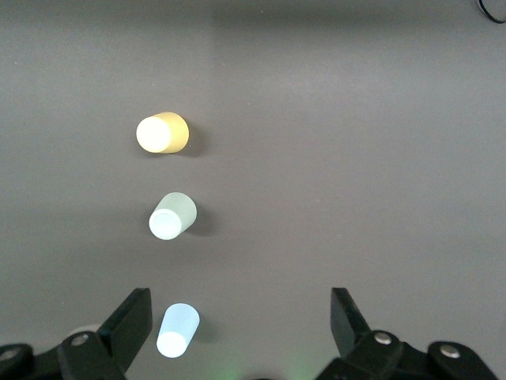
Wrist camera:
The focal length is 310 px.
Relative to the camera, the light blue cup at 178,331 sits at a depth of 22.8 inches.
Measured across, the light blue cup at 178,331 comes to 2.6 inches.
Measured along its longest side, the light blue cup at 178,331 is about 4.1 inches.
